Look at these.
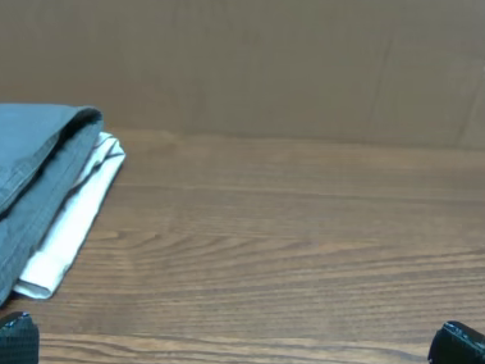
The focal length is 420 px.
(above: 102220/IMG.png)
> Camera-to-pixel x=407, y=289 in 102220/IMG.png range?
35.9 centimeters
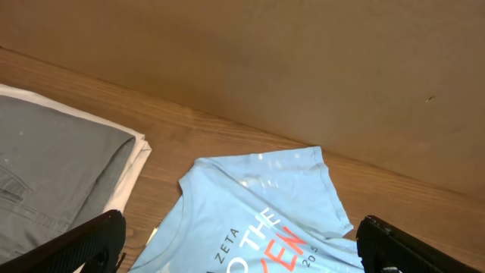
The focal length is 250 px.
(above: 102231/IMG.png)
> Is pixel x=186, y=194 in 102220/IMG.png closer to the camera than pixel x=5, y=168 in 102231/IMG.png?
No
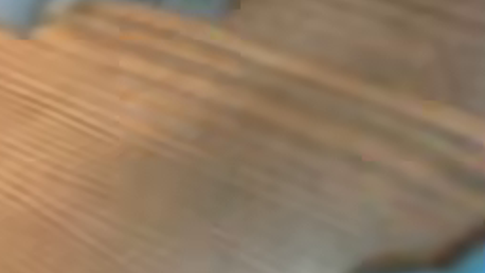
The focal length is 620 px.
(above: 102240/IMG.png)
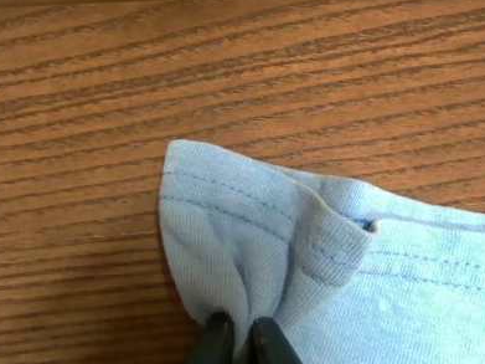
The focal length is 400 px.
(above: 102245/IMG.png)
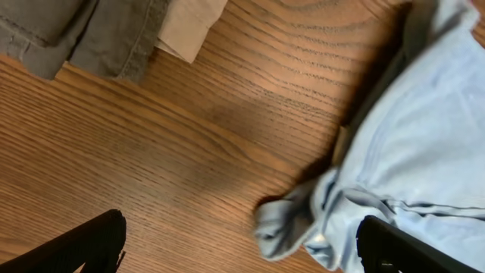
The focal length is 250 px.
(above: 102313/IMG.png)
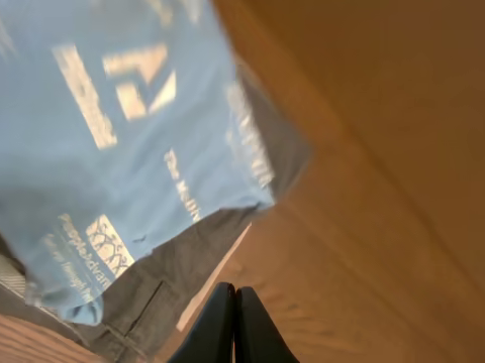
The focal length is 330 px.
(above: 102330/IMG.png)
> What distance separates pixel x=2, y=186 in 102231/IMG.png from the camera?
31.8 centimeters
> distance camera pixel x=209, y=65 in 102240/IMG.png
17.5 centimeters
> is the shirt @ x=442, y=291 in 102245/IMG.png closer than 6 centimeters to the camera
No
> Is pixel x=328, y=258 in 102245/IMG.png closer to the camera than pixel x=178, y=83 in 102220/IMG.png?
Yes
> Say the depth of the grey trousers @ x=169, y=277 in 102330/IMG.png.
24.6 centimeters
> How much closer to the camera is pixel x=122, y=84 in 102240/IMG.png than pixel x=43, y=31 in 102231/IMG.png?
21.7 centimeters
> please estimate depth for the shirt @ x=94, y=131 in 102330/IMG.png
18.3 centimeters
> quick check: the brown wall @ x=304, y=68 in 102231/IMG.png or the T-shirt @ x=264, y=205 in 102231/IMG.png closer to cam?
The brown wall
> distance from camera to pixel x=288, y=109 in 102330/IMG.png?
40.5 centimeters
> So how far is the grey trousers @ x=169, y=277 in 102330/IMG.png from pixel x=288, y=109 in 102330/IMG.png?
25.3 centimeters
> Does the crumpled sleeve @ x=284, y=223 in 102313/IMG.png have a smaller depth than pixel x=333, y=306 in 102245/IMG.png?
No
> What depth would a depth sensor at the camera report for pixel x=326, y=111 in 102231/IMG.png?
43.1 centimeters
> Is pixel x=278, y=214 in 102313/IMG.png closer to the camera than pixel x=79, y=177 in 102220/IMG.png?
Yes
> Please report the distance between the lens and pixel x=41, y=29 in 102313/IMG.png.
10.1 centimeters
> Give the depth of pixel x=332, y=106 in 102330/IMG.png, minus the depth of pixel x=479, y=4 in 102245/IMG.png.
30.1 centimeters
